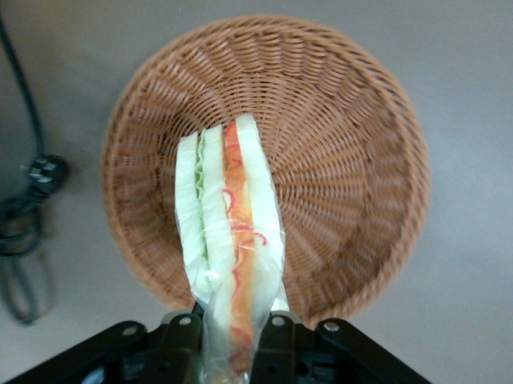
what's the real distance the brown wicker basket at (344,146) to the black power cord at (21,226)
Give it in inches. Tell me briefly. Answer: Around 14.9 in, point to point.
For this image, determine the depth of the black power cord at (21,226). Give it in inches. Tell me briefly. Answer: It's about 14.4 in away.
